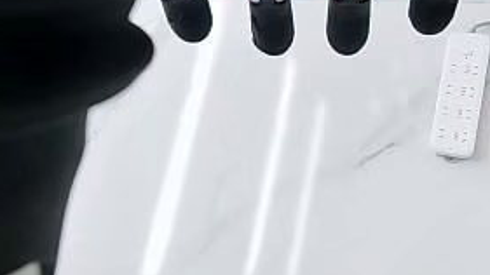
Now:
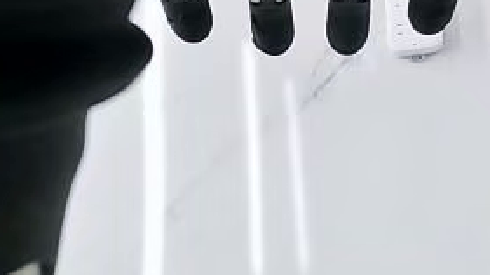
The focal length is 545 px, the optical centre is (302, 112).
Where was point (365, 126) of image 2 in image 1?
[395, 202]
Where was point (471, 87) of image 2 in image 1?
[486, 195]
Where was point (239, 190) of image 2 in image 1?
[283, 226]
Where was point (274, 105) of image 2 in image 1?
[326, 165]
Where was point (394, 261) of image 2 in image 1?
out of view
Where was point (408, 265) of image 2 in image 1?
out of view
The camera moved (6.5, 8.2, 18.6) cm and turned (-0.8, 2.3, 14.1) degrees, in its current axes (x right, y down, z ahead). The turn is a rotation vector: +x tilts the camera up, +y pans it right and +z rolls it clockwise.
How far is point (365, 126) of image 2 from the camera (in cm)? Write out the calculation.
Same point in image 1: (395, 202)
Lens distortion: small
With the camera's turn undone = (395, 202) rotated by (0.8, -2.3, -14.1) degrees = (391, 171)
Shift in y = 171 − 126 = 45 px
Pixels from centre = 171 − 112 = 59 px
Depth = (focal length × move down − pixels from centre × move ahead) ÷ shift = (545 × 8.2 − 59 × 18.6) ÷ 45 = (4469 − 1097.4) ÷ 45 = 3371.6 ÷ 45 = 74.9 cm
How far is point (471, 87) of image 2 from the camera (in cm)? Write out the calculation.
Same point in image 1: (486, 195)
Lens distortion: small
With the camera's turn undone = (486, 195) rotated by (0.8, -2.3, -14.1) degrees = (475, 142)
Shift in y = 142 − 87 = 55 px
Pixels from centre = 142 − 112 = 30 px
Depth = (focal length × move down − pixels from centre × move ahead) ÷ shift = (545 × 8.2 − 30 × 18.6) ÷ 55 = (4469 − 558) ÷ 55 = 3911 ÷ 55 = 71.1 cm
